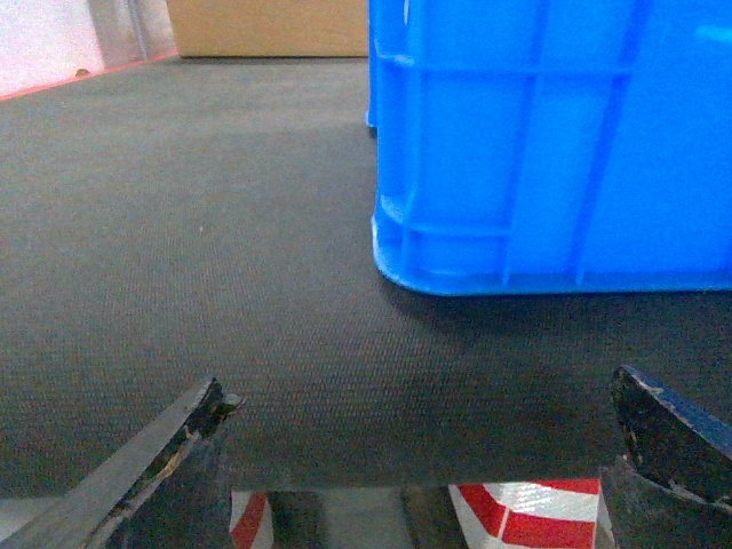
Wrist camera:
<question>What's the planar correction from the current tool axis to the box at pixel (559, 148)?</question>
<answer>Move the gripper 2.3 inches right and 1.1 inches up.</answer>
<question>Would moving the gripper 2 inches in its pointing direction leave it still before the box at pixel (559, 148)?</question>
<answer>Yes.</answer>
